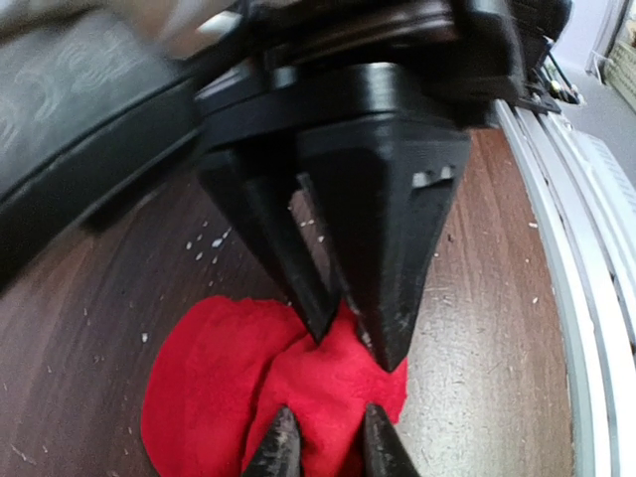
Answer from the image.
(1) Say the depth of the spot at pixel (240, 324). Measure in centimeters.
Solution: 13 cm
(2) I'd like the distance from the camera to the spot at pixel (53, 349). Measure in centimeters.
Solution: 12 cm
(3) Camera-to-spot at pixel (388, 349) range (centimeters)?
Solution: 9 cm
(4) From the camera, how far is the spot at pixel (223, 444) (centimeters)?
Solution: 10 cm
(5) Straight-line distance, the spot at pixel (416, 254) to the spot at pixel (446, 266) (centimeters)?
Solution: 7 cm
